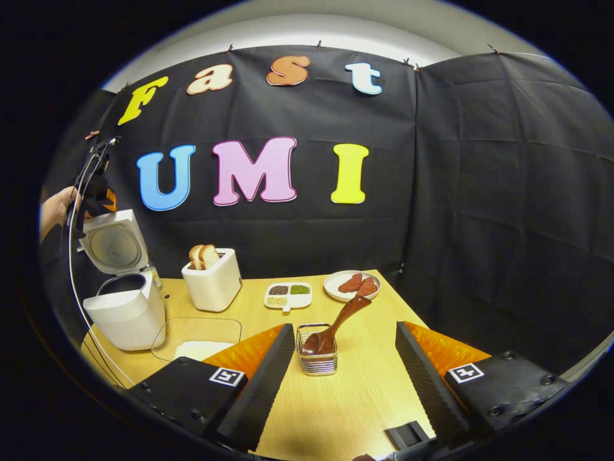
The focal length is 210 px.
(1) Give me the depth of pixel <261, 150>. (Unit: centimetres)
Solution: approx. 80 centimetres
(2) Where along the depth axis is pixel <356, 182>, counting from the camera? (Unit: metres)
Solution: approx. 0.91 metres
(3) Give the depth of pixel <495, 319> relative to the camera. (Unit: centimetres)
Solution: approx. 49 centimetres
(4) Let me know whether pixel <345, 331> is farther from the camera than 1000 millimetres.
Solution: no
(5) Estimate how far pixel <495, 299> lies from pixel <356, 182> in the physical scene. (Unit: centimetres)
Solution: approx. 87 centimetres
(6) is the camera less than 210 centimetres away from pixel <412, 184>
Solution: yes
